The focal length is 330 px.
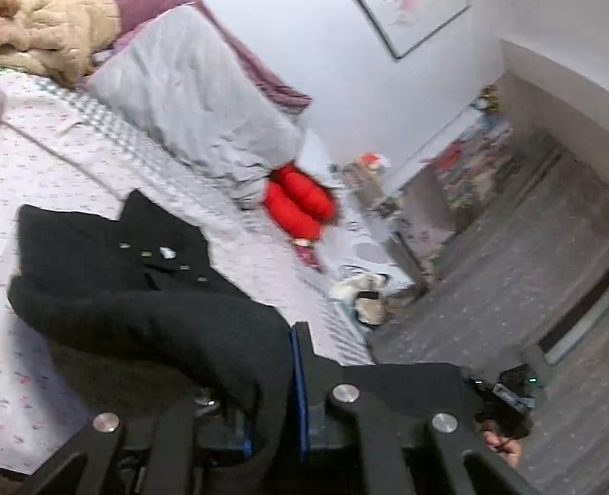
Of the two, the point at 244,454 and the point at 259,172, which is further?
the point at 259,172

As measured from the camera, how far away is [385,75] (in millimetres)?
1522

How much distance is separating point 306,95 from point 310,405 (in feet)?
4.979

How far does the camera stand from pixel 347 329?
3.428 feet

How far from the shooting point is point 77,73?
57.1 cm

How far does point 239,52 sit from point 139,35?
0.434 meters

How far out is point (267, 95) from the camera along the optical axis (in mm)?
1287

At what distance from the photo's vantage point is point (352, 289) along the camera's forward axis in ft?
4.036

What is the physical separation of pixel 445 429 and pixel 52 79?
3.031ft

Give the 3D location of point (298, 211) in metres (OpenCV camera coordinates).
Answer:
(-0.024, -0.151, 1.359)

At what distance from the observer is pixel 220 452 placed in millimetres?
65

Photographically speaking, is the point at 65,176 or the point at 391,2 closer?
the point at 65,176

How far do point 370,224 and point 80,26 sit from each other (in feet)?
4.744

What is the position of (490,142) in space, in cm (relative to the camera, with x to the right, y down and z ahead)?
(139.3, -76.8, 203.1)

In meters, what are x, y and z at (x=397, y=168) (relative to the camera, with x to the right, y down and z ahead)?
(0.593, -0.499, 1.955)

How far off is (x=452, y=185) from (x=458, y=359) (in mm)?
1242

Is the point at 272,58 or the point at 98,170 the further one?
the point at 272,58

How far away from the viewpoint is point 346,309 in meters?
1.157

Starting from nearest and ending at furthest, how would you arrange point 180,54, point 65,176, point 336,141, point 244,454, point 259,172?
1. point 244,454
2. point 65,176
3. point 180,54
4. point 259,172
5. point 336,141

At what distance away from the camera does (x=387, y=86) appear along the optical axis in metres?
1.565

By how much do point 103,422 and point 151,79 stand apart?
39.04 inches

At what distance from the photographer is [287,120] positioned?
126.6 centimetres

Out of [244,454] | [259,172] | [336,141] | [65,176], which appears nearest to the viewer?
[244,454]
